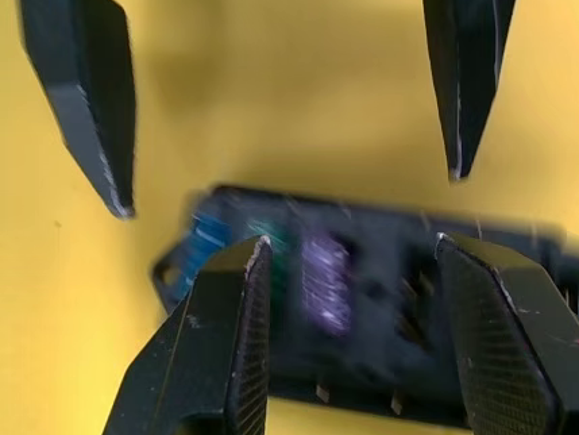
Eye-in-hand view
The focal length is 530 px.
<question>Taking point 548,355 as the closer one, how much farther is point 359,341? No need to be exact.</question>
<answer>55 mm</answer>
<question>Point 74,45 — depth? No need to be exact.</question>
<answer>108 mm</answer>
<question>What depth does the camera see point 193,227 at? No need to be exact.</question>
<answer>127 mm</answer>
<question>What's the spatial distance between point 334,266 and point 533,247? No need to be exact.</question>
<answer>45 mm</answer>
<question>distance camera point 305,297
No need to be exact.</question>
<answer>119 mm</answer>
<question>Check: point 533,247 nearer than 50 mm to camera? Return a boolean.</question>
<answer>False</answer>
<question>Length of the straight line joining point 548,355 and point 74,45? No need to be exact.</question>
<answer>102 mm</answer>
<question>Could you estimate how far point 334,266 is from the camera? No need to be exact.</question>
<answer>119 mm</answer>
